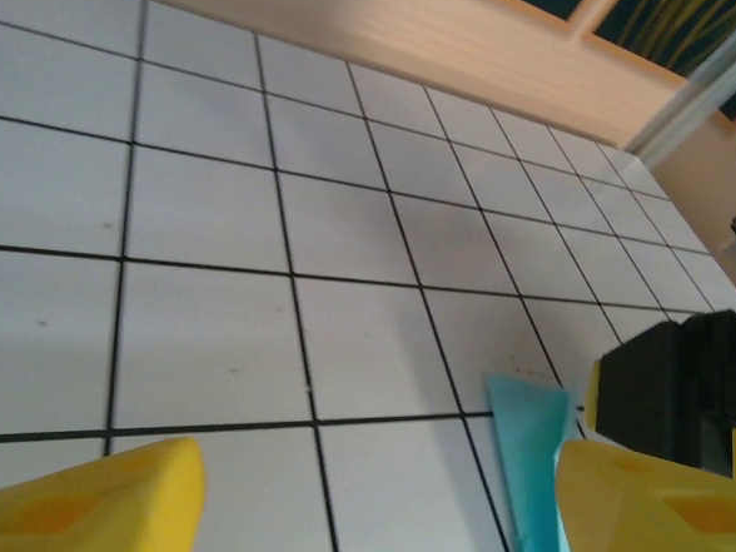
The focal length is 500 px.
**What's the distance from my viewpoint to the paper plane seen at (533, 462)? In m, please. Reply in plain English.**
Along the camera's viewing axis, the paper plane seen at (533, 462) is 0.310 m out.

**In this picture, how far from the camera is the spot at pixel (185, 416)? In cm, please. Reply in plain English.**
The estimated depth of the spot at pixel (185, 416) from the camera is 23.9 cm.

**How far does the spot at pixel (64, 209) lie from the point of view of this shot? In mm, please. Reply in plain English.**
The spot at pixel (64, 209) is at a depth of 281 mm.

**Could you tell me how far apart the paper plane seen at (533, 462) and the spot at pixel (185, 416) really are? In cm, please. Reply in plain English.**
The distance of the paper plane seen at (533, 462) from the spot at pixel (185, 416) is about 21.2 cm.

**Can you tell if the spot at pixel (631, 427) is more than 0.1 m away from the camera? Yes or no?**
Yes.

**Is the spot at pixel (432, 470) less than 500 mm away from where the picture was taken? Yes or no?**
Yes.

